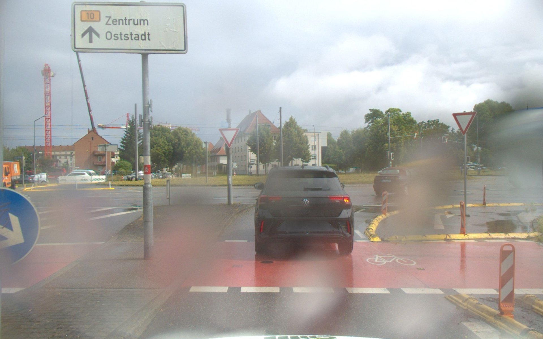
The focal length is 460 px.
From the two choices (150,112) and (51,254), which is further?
(150,112)

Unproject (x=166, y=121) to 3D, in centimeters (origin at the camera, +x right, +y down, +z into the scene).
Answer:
(-184, -72, 771)

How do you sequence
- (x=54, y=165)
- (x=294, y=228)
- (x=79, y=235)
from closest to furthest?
(x=79, y=235), (x=54, y=165), (x=294, y=228)

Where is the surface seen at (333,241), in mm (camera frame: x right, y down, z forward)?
(936, 1163, 7483)

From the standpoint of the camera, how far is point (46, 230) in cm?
365

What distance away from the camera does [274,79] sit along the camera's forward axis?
17.7 metres

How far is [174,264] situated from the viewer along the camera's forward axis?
7175 mm

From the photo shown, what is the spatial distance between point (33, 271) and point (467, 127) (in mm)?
14028

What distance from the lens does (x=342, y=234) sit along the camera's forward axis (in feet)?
24.9

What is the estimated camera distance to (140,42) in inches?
300

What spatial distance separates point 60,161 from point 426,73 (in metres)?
13.6

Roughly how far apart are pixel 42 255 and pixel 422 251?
6.72 meters

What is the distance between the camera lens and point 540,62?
3.96m

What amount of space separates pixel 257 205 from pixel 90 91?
13.7 feet

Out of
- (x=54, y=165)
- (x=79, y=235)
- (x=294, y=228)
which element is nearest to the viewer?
(x=79, y=235)

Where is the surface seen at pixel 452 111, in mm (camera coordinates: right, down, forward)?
(5723, -1715, 14819)

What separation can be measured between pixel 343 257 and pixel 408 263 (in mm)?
1031

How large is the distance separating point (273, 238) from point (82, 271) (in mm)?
4260

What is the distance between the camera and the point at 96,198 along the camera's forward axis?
365 cm

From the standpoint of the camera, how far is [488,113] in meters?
14.6

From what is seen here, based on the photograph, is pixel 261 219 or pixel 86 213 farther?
pixel 261 219

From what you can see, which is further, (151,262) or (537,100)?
(151,262)

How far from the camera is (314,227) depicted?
24.4 feet
